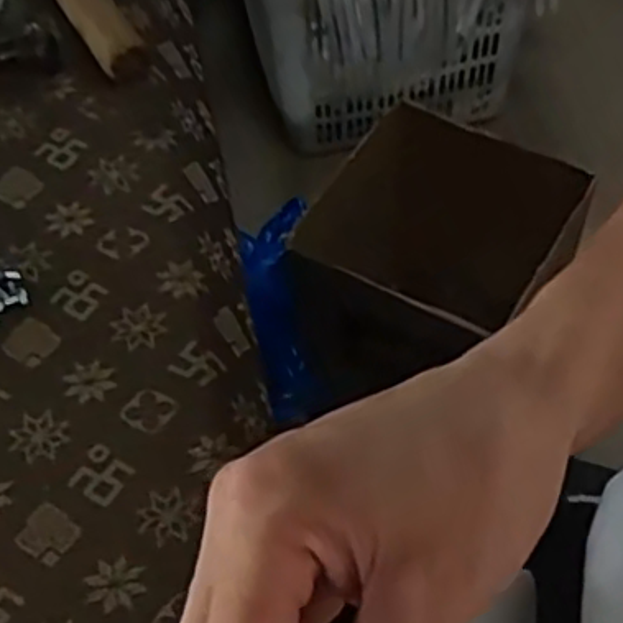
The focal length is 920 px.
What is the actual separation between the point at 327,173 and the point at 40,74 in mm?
1039

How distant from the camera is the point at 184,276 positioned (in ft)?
1.40

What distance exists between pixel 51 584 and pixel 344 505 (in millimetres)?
176

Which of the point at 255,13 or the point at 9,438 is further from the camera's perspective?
the point at 255,13

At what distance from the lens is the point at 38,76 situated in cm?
49.9

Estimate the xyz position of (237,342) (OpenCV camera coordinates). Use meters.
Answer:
(-0.034, 0.015, 0.426)

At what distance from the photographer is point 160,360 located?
0.40 meters

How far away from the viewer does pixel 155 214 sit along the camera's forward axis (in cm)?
44.8

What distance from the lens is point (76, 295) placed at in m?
0.42

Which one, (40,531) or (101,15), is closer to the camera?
(40,531)

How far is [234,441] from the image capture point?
0.38 metres

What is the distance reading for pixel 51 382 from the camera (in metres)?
0.40

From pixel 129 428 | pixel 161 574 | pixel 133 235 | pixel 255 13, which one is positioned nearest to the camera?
pixel 161 574

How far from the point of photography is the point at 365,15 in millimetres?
1267

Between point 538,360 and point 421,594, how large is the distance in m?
0.08

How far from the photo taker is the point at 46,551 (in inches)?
13.81

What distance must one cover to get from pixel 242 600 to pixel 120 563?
15.4 cm

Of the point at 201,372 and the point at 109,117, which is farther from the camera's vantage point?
the point at 109,117

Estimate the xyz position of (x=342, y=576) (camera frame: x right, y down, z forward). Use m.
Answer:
(0.007, 0.064, 0.218)

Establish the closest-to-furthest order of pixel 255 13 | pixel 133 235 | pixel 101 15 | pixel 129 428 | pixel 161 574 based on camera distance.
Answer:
pixel 161 574, pixel 129 428, pixel 133 235, pixel 101 15, pixel 255 13

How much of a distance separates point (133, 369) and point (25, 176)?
0.12 meters

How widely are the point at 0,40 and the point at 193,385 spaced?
9.13 inches

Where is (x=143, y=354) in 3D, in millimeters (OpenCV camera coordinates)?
(-72, 19, 404)
